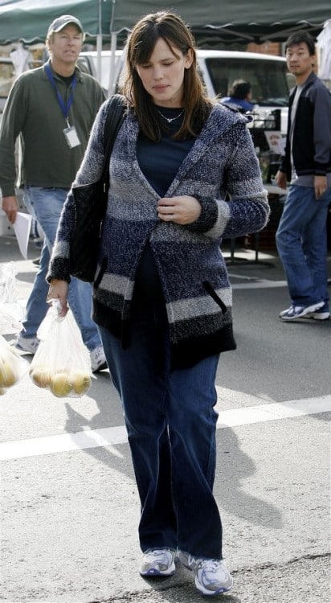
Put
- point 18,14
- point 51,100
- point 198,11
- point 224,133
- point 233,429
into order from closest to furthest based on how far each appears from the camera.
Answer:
point 224,133 < point 233,429 < point 51,100 < point 198,11 < point 18,14

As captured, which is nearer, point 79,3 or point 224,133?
point 224,133

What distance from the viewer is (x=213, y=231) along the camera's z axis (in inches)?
133

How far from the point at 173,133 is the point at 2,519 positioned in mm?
1771

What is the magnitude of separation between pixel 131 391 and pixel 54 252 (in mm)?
562

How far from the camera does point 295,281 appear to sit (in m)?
8.41

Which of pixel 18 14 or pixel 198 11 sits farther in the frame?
pixel 18 14

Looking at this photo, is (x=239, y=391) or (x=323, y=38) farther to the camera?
(x=323, y=38)

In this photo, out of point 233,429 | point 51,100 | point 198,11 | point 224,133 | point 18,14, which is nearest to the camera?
point 224,133

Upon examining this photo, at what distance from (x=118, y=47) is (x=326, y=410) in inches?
364

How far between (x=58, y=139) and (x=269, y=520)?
3275 mm

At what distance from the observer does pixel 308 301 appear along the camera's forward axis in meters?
8.43

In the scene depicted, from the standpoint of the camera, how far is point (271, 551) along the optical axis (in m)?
3.95

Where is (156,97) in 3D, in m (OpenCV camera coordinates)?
(-0.03, -0.66, 3.40)

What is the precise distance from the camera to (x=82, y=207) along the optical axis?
358 centimetres

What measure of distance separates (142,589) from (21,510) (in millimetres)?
873

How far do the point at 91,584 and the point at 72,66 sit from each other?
3.90 m

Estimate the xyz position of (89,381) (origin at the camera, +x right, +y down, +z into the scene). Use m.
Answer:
(-0.28, 0.29, 3.88)

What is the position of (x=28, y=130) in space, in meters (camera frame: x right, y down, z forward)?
(-0.87, -1.09, 6.71)

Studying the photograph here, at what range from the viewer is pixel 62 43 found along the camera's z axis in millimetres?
6535

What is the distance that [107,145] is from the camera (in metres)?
3.51

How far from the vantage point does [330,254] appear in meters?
12.5

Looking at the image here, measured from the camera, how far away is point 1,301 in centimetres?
388
